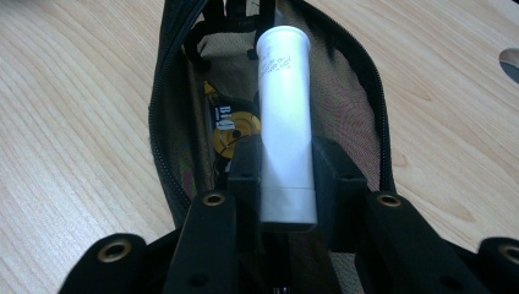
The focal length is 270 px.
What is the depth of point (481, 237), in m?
0.164
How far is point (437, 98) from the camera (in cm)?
21.0
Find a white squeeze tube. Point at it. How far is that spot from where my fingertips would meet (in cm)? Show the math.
Where the fingertips would meet: at (280, 162), depth ≈ 11.2 cm
White squeeze tube: at (289, 211), depth ≈ 9.0 cm
Ahead = object depth − fingertip depth = 9.0 − 11.2 = -2.2 cm
Right of the fingertips ≈ 0.1 cm
Down from the fingertips ≈ 1.5 cm
Distance = √(ahead² + right² + down²) = √((-2.2)² + 0.1² + 1.5²) = 2.7 cm
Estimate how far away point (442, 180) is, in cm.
17.9
